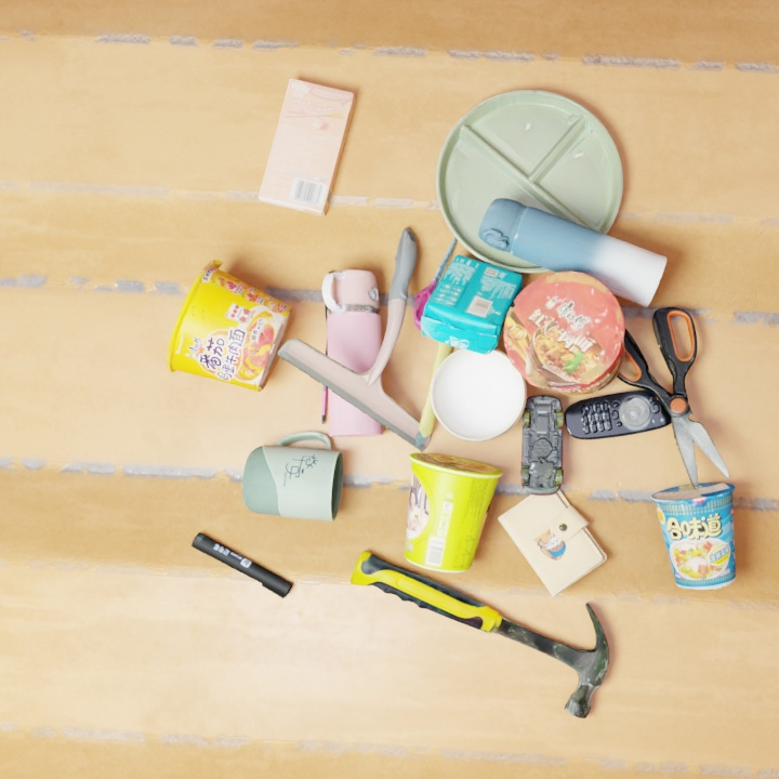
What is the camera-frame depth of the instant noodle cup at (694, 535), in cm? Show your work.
Edges: (700, 484), (700, 589)
True size across the view ≈ 12.3 cm
Apparent size = 589 − 484 = 105 px
Focal length ≈ 990 px
Depth = focal length × true size / apparent size = 990 × 12.3 / 105 = 116.0 cm
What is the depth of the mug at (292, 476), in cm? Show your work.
Edges: (242, 476), (342, 476)
True size across the view ≈ 12.0 cm
Apparent size = 342 − 242 = 100 px
Depth = focal length × true size / apparent size = 990 × 12.0 / 100 = 118.8 cm
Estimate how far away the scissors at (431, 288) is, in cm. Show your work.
Edges: (454, 238), (414, 323)
True size across the view ≈ 11.4 cm
Apparent size = √((454 − 414)² + (323 − 238)²) = 94 px
Depth = focal length × true size / apparent size = 990 × 11.4 / 94 = 120.1 cm
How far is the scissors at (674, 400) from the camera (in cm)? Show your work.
Edges: (655, 310), (696, 487)
True size across the view ≈ 21.7 cm
Apparent size = √((696 − 655)² + (487 − 310)²) = 182 px
Depth = focal length × true size / apparent size = 990 × 21.7 / 182 = 118.0 cm
